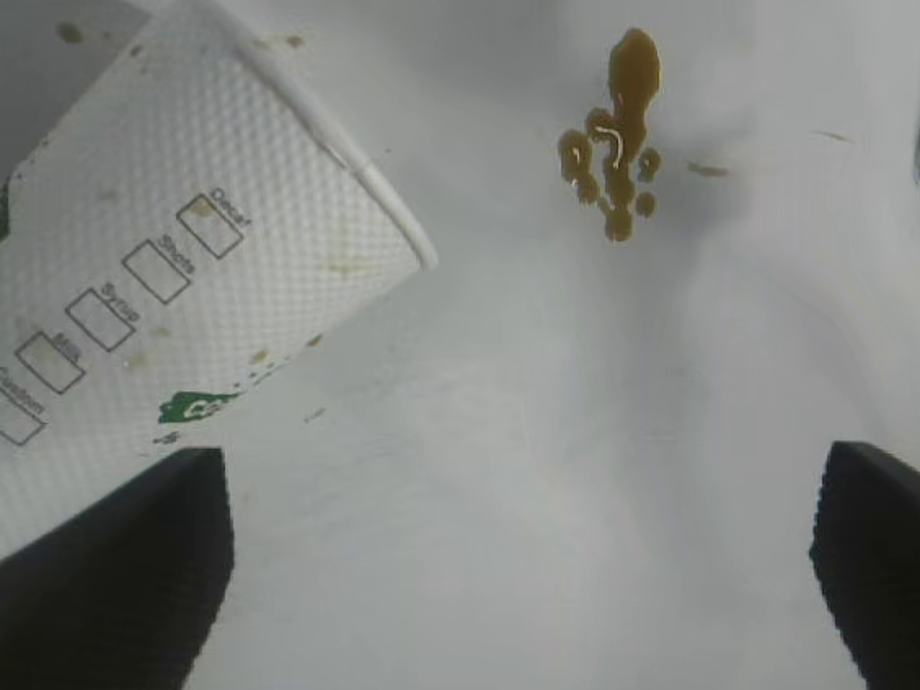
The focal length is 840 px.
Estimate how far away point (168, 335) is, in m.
0.171
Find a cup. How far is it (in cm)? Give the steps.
Position in the image: (180, 247)
Opposite edges: (37, 149), (222, 407)
Span in the image = √((222 − 37)² + (407 − 149)²) = 317 px
True span ≈ 6.5 cm
Distance from the camera = focal length × true span / span in the image = 840 × 6.5 / 317 = 17.2 cm
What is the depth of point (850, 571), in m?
0.114
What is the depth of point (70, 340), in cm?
16.5
